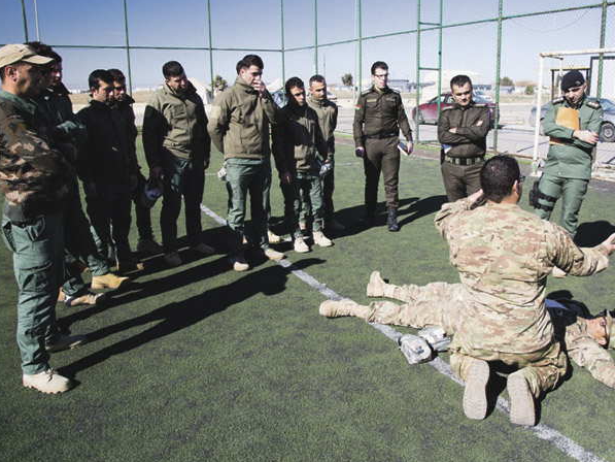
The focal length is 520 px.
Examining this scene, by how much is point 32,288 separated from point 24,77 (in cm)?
133

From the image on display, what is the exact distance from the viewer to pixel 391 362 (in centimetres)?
365

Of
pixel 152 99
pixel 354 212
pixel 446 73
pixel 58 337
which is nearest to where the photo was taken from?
pixel 58 337

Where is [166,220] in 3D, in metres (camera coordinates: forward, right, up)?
(5.98, -1.62, 0.12)

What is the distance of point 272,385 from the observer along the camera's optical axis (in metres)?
3.42

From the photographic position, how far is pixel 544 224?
302cm

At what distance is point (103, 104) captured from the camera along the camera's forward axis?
5.16 m

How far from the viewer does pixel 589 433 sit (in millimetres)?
2866

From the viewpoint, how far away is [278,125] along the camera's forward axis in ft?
19.9

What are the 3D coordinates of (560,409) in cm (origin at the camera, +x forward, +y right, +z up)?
(309, 152, -107)

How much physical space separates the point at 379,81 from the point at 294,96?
1461 mm

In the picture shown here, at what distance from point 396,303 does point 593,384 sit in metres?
1.68

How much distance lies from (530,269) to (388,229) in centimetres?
415

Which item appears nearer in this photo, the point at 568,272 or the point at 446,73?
the point at 568,272

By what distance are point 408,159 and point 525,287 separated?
11041 millimetres

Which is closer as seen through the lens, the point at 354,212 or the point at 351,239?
the point at 351,239

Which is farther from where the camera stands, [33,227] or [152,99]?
[152,99]

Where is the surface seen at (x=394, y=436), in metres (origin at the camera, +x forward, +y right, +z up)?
(2.87, 0.48, -1.14)

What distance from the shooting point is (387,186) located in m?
7.15

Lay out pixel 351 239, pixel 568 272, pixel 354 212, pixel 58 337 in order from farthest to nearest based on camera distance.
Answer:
pixel 354 212 → pixel 351 239 → pixel 58 337 → pixel 568 272

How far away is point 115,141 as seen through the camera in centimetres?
522

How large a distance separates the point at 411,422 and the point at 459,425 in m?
0.27

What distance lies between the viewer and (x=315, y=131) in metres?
6.55
